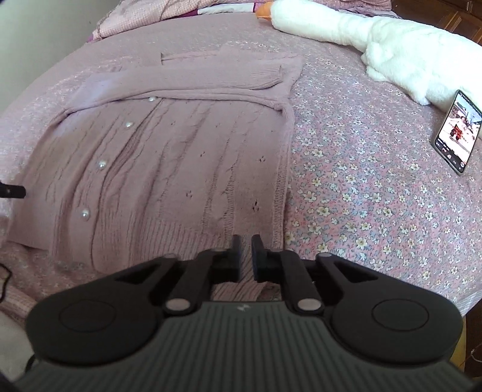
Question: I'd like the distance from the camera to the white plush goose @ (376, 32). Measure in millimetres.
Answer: 352

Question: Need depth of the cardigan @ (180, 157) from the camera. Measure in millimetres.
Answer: 255

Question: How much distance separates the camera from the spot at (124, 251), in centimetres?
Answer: 18.6

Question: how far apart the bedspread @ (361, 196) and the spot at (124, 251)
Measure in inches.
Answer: 9.7

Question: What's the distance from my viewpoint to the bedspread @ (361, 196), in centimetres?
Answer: 21.6

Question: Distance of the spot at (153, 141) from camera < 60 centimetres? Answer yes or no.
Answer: yes

